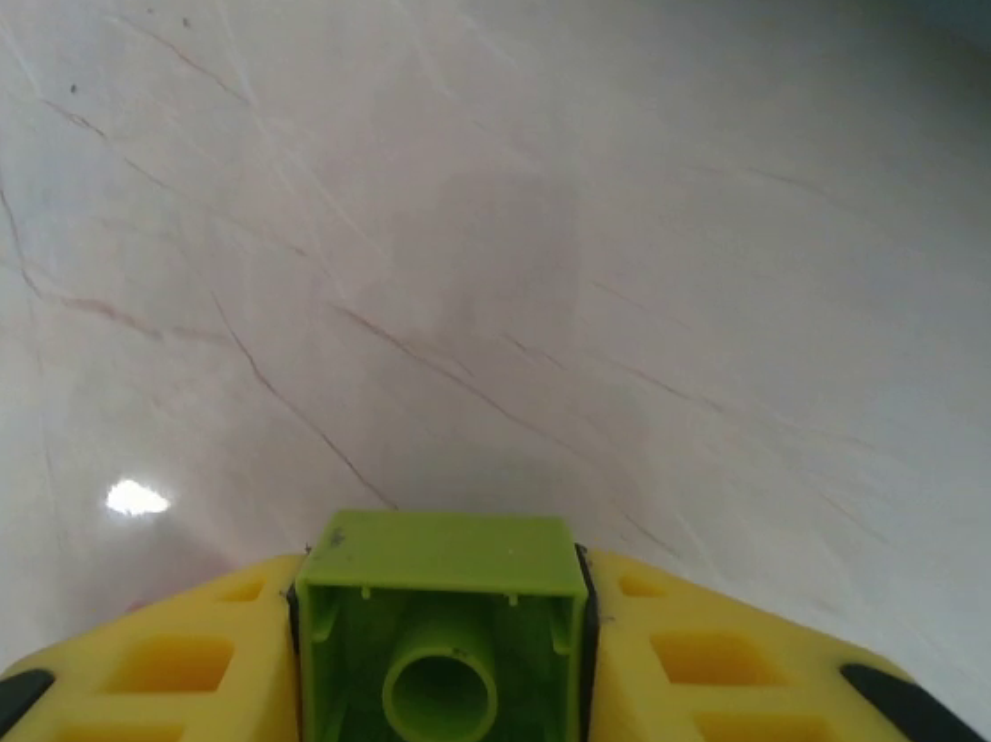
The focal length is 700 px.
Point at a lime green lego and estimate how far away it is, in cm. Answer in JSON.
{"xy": [443, 620], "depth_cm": 8.0}
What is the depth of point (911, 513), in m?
0.105
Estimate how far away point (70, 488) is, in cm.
11.4
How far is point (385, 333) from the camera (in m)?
0.107
